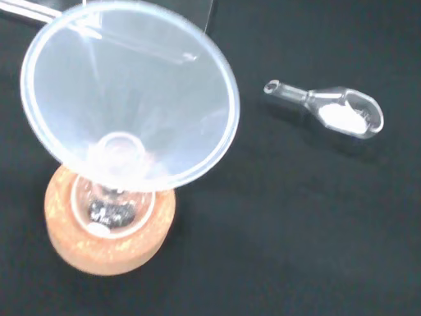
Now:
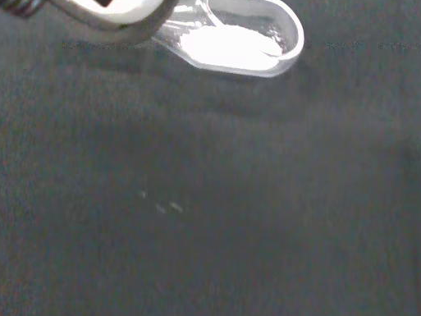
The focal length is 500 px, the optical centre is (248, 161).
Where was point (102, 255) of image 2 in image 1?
[289, 214]
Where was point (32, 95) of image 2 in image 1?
[247, 128]
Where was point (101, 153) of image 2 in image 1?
[283, 164]
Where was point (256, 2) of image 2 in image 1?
[361, 99]
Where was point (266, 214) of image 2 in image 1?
[362, 207]
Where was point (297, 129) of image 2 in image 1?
[374, 167]
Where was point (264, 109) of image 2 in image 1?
[358, 154]
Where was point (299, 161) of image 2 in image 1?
[376, 183]
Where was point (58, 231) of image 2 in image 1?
[267, 199]
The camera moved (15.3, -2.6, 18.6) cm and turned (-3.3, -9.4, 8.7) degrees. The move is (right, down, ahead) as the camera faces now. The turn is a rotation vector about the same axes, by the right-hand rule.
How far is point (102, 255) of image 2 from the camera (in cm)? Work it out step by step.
In image 1: (289, 214)
Lens distortion: small
With the camera's turn undone = (289, 214) rotated by (3.3, 9.4, -8.7) degrees = (378, 173)
Shift in x = 378 - 102 = 276 px
Pixels from centre = 378 - 248 = 130 px
Depth = (focal length * move right - pixels from centre * move ahead) / shift = (500 * 15.3 - 130 * 18.6) / 276 = (7650 - 2418) / 276 = 5232 / 276 = 19.0 cm
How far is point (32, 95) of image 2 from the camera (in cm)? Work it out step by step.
In image 1: (247, 128)
Lens distortion: small
With the camera's turn undone = (247, 128) rotated by (3.3, 9.4, -8.7) degrees = (322, 93)
Shift in x = 322 - 32 = 290 px
Pixels from centre = 322 - 248 = 74 px
Depth = (focal length * move right - pixels from centre * move ahead) / shift = (500 * 15.3 - 74 * 18.6) / 290 = (7650 - 1376.4) / 290 = 6273.6 / 290 = 21.6 cm
